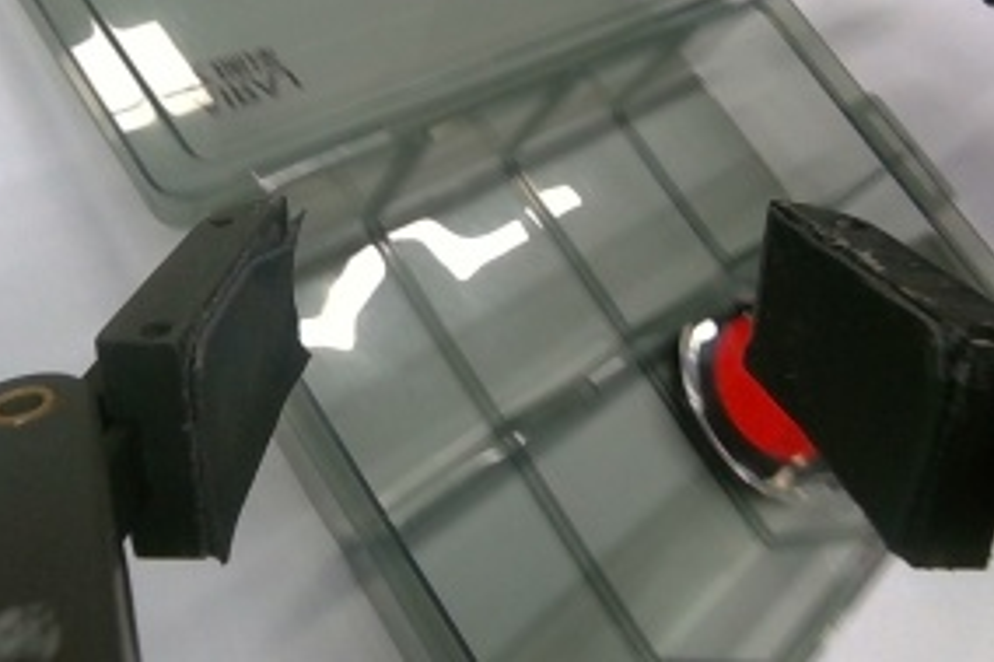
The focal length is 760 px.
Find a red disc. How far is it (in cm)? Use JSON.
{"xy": [754, 422], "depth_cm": 20.2}
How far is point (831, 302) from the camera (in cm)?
8.5
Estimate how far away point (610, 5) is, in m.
0.27
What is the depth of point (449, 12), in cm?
24.1
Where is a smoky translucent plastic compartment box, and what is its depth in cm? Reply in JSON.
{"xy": [390, 22], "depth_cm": 23.0}
